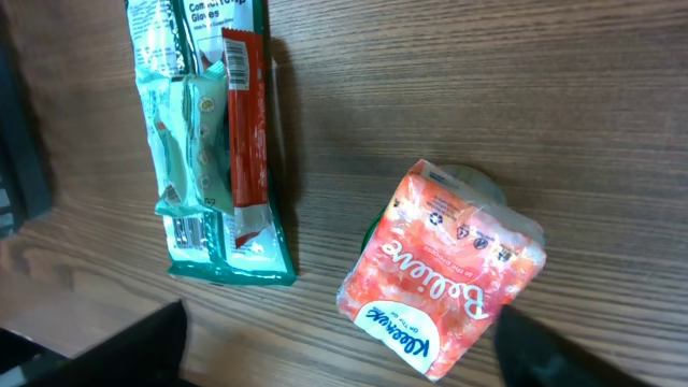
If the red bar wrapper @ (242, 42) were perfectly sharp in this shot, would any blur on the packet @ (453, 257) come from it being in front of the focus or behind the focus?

In front of the focus.

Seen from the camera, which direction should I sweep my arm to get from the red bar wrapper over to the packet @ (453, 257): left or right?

Right.

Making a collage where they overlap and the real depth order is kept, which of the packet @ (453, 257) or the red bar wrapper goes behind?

The red bar wrapper.

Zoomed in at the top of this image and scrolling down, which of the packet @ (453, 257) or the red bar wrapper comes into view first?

The red bar wrapper.

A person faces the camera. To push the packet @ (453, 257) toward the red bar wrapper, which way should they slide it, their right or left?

Right.

